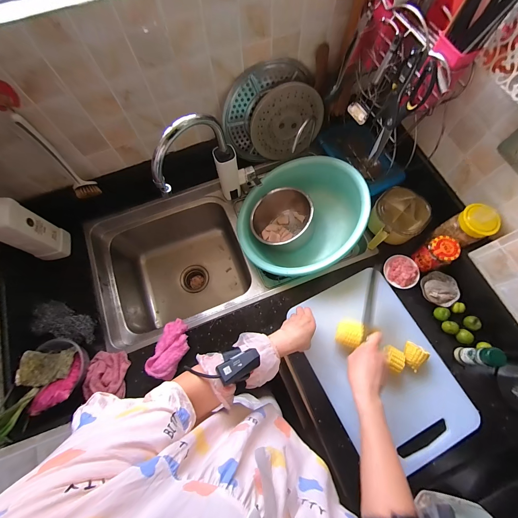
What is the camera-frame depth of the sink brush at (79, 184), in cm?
61.9
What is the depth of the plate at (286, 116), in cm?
76.6
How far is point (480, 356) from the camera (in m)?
0.594
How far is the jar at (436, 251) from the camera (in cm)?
68.1
